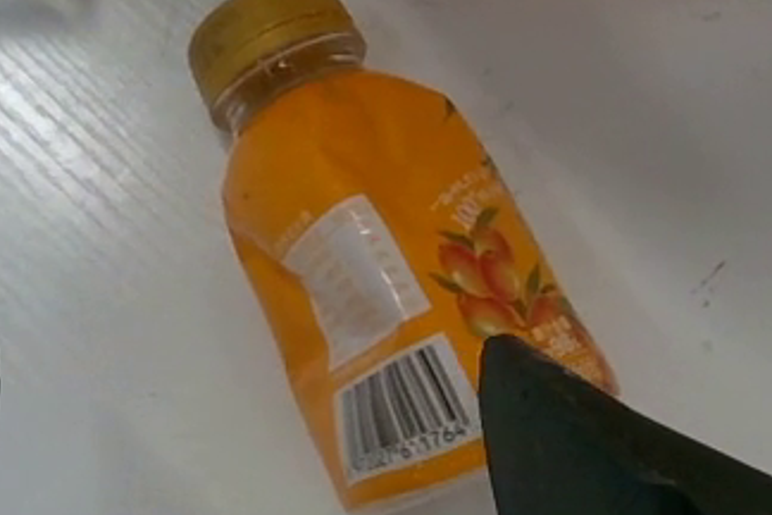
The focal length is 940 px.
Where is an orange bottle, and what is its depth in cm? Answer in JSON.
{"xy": [387, 251], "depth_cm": 17.8}
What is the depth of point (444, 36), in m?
0.249
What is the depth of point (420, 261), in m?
0.178
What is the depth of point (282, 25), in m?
0.207
